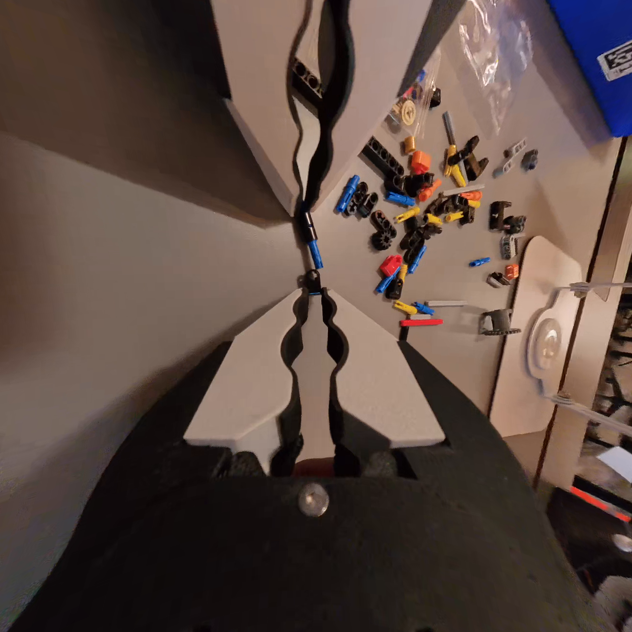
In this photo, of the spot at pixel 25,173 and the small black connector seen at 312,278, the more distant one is the small black connector seen at 312,278.
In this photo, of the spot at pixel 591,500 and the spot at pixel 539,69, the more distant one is the spot at pixel 591,500.
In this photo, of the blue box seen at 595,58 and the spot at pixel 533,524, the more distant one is the blue box seen at 595,58.
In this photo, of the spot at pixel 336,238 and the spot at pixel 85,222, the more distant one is the spot at pixel 336,238.
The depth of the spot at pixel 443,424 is 2.6 inches.
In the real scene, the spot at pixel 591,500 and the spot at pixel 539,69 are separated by 111.7 inches, point to point.
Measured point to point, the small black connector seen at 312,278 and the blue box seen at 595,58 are 16.0 inches apart.
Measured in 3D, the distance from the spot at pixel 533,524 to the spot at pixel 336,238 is 5.8 inches.
